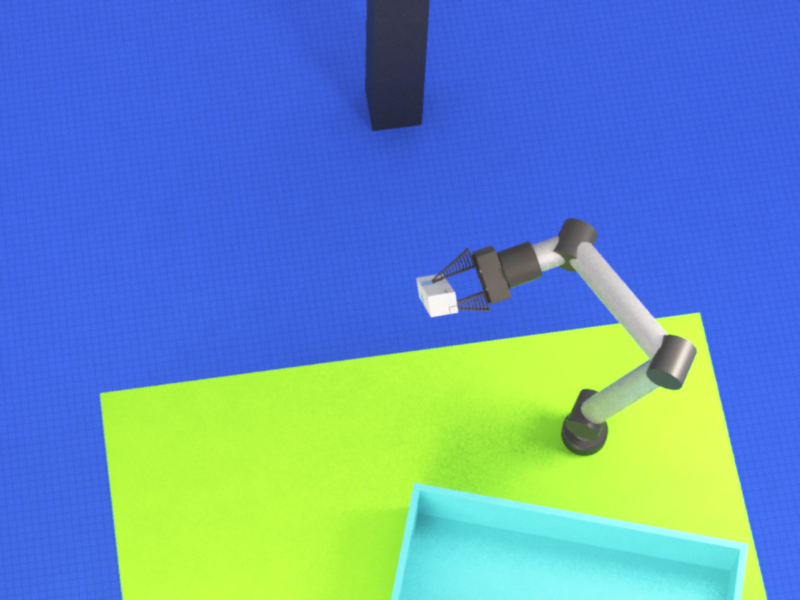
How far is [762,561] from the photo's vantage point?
4950mm

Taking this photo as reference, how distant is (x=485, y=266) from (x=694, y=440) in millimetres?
583

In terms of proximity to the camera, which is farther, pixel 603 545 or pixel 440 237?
pixel 440 237

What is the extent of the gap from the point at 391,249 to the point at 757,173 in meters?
0.87

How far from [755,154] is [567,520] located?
5.009 ft

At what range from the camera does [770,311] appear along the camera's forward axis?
520.4 centimetres

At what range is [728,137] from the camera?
17.695ft

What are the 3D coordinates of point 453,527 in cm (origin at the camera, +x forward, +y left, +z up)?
(423.7, -9.7, -41.4)

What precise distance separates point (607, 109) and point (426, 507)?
1.52 m

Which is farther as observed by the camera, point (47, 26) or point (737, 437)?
point (47, 26)

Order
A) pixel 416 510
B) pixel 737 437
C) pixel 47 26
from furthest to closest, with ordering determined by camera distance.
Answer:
pixel 47 26 → pixel 737 437 → pixel 416 510

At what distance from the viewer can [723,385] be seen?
5.12m

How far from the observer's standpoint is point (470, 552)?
166.03 inches

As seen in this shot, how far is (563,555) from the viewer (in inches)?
166.09

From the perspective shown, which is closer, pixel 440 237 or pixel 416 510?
pixel 416 510

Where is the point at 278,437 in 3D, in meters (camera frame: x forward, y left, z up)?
(4.308, 0.225, -0.255)

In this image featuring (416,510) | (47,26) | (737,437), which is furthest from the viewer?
(47,26)

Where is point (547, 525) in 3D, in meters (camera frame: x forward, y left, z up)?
(4.181, -0.265, -0.405)

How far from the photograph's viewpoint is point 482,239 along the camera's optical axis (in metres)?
5.26

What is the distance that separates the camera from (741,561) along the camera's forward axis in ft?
13.45

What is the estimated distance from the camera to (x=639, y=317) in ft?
12.92

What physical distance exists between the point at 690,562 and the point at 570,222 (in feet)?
2.19

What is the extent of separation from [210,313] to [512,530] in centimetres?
119.0
